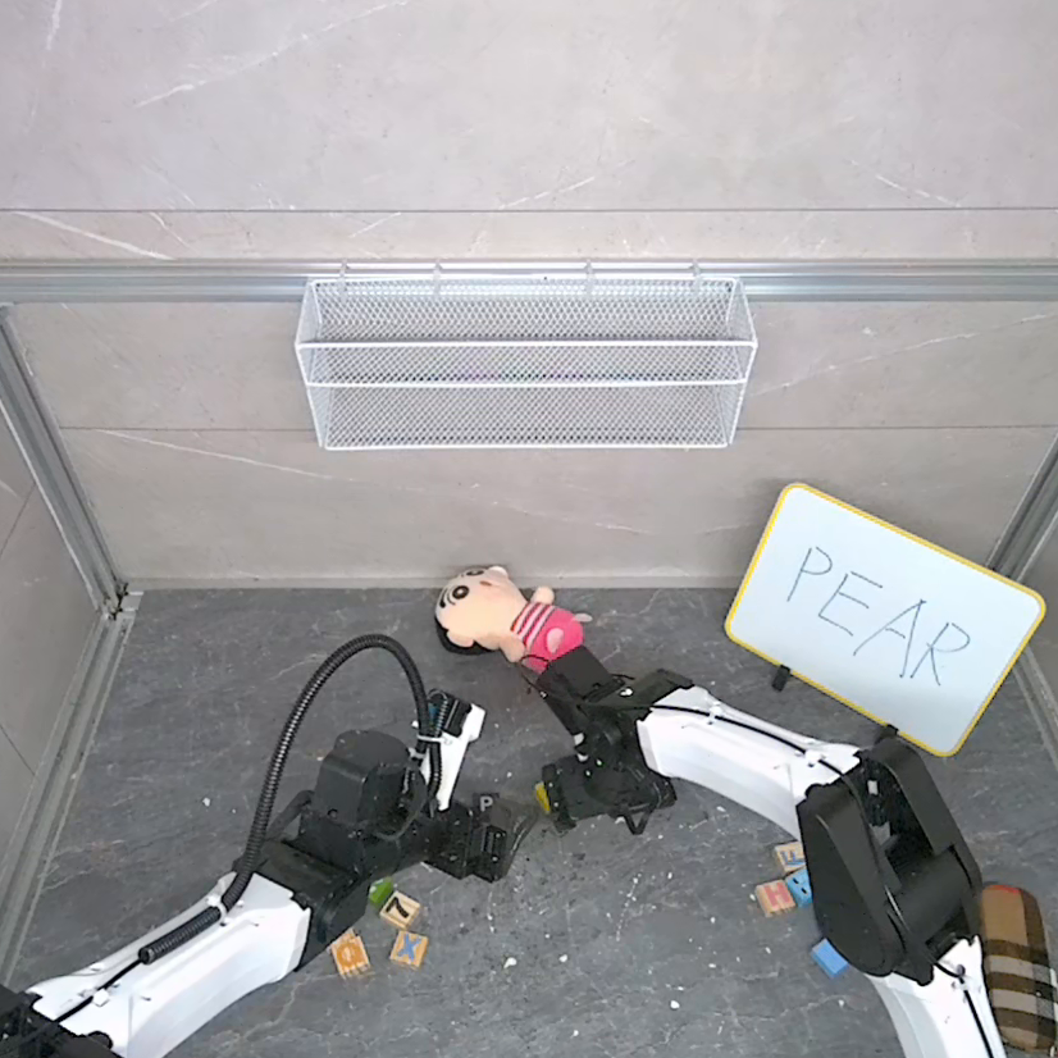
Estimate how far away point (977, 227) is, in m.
0.912
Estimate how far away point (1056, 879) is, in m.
0.972
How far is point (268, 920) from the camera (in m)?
0.583
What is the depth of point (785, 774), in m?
0.625
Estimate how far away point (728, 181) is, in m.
0.873
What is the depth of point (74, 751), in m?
1.100
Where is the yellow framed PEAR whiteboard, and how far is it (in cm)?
(927, 643), 101.9 cm
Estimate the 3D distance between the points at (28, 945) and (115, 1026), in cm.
55.3
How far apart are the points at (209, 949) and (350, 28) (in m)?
0.732
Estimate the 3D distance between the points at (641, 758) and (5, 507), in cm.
77.9
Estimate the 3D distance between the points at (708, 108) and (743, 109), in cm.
3.0
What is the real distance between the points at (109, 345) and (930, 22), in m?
0.837
